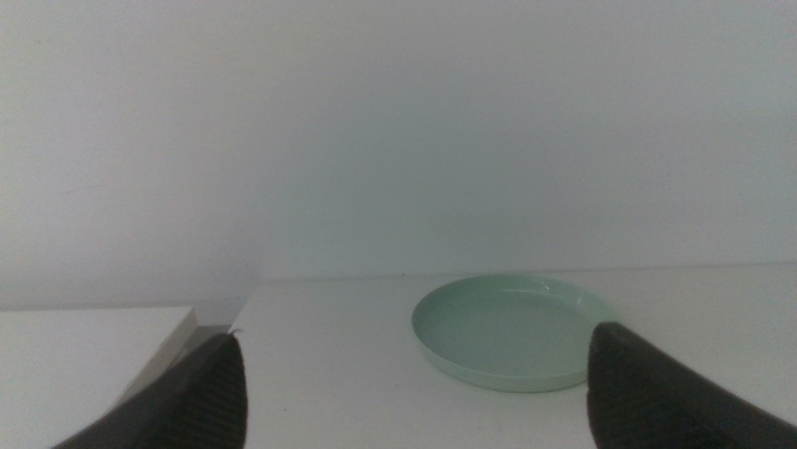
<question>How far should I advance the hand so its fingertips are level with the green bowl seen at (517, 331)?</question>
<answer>Approx. 34.3 centimeters.</answer>
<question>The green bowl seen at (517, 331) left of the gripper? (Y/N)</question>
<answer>N.</answer>
